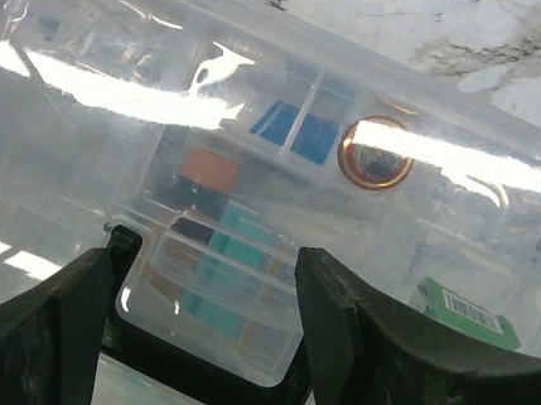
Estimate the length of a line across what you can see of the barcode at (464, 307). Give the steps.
Physical span: about 1.9 cm
Opposite edges: (444, 297), (498, 324)
Span in pixels = sqrt((498 - 444)^2 + (324 - 297)^2) = 60 px
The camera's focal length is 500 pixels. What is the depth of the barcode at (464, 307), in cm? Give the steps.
Depth = focal length * physical span / span in pixels = 500 * 1.9 / 60 = 15.8 cm
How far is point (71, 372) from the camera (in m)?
0.109
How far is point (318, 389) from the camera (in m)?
0.120
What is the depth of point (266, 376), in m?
0.158
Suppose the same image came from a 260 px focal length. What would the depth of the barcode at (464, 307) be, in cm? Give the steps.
Depth = focal length * physical span / span in pixels = 260 * 1.9 / 60 = 8.2 cm
